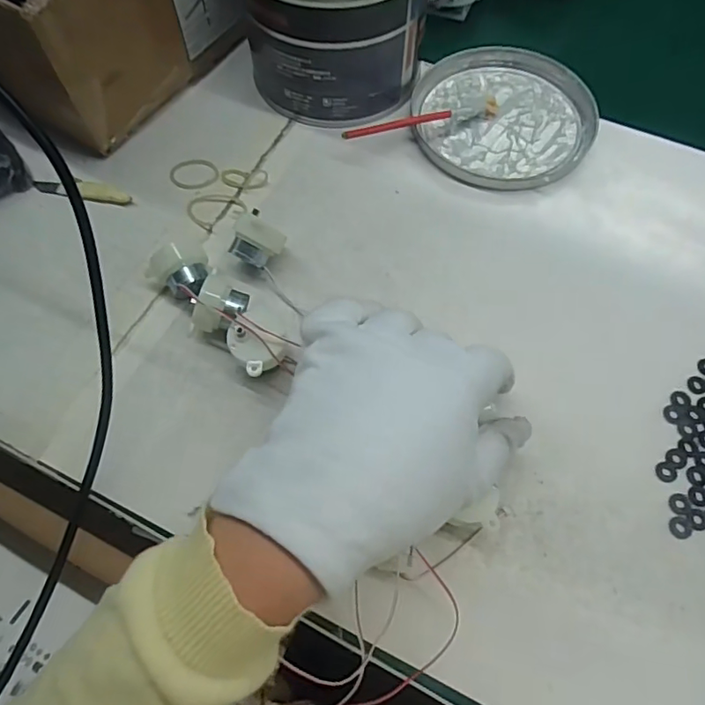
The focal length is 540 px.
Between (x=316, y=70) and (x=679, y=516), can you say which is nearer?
(x=679, y=516)

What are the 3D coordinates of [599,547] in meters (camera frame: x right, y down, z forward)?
(0.122, 0.096, 0.264)

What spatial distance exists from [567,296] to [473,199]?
0.300 feet

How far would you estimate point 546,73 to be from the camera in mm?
409

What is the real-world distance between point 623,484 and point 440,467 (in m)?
0.135

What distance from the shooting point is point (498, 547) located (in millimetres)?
264

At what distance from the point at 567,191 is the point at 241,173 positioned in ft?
0.730

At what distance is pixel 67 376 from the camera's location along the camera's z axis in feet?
1.029

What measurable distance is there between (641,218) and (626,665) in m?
0.264

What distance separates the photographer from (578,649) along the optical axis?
0.807 feet

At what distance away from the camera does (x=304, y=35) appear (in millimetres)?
338

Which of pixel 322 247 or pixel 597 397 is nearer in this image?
pixel 597 397

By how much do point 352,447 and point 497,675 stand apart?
142 mm

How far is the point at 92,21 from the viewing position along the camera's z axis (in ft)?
1.029

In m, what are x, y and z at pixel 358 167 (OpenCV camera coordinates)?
(0.004, -0.129, 0.374)

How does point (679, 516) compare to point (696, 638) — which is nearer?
point (696, 638)

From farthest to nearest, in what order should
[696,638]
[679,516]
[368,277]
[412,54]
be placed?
1. [412,54]
2. [368,277]
3. [679,516]
4. [696,638]

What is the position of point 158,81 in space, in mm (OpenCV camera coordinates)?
(-137, -192, 379)

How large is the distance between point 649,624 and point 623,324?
0.160 metres

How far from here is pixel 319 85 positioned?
1.202 ft

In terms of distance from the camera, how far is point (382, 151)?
382 millimetres

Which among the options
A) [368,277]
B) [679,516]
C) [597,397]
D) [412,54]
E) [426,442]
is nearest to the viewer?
[426,442]

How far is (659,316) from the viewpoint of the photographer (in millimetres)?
320
